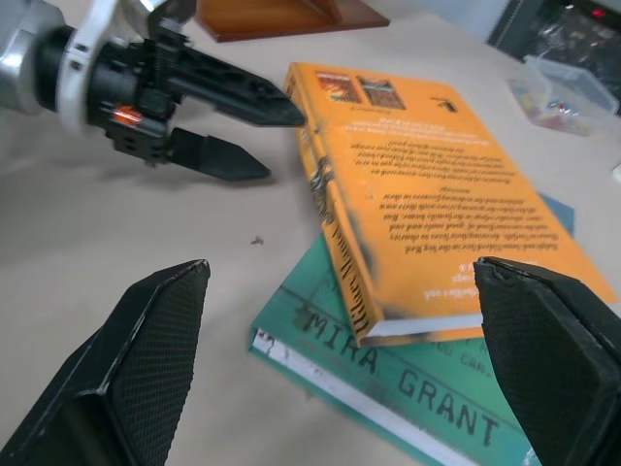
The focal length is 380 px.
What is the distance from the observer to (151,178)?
10.40 inches

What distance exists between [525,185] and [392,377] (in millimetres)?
178

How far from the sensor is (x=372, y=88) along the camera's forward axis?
1.016 ft

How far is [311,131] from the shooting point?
0.849 ft

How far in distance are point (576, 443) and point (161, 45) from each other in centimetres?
21.4

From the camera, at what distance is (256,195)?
0.904ft

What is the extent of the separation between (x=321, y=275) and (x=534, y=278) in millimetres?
146

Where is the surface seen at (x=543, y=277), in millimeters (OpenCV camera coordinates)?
(48, 9, 76)

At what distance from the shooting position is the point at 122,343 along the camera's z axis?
0.062 metres

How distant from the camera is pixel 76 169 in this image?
0.254m

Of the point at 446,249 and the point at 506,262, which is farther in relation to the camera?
the point at 446,249

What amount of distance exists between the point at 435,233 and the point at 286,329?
0.332 ft

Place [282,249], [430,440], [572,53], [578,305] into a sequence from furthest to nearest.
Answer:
1. [572,53]
2. [282,249]
3. [430,440]
4. [578,305]

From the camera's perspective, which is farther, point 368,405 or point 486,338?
point 368,405

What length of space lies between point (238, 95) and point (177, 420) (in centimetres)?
17.2

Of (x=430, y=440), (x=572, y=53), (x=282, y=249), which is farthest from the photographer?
(x=572, y=53)

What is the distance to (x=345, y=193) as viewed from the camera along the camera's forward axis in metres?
0.226

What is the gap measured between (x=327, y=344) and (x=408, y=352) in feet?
0.151

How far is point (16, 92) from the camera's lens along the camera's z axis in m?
0.189

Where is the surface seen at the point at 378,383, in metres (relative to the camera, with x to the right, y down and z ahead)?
(0.037, 0.076, 0.189)

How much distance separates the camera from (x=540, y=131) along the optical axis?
1.600 feet

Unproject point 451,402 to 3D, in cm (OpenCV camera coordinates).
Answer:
(7.5, 8.7, 19.4)

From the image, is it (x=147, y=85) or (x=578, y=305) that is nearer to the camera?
(x=578, y=305)
